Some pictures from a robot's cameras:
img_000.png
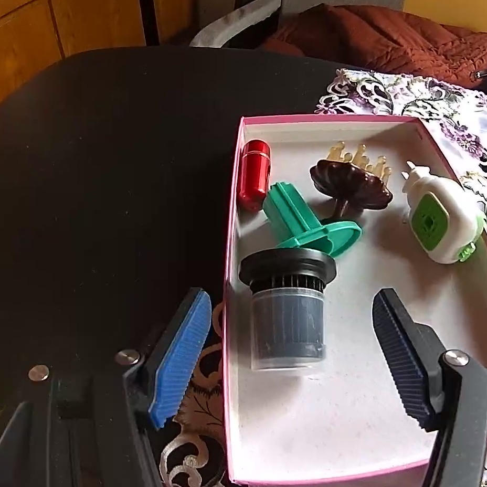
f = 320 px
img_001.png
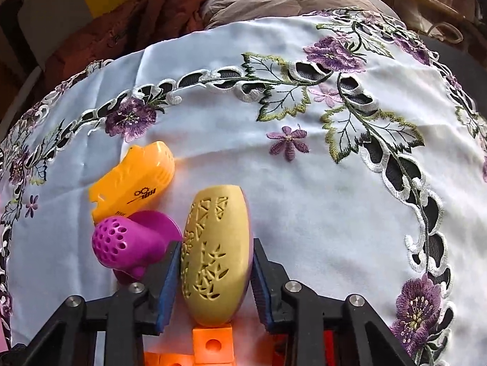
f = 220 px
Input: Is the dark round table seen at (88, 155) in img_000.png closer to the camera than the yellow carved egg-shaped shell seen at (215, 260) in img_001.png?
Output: No
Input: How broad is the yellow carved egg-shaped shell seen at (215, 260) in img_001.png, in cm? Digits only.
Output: 3.5
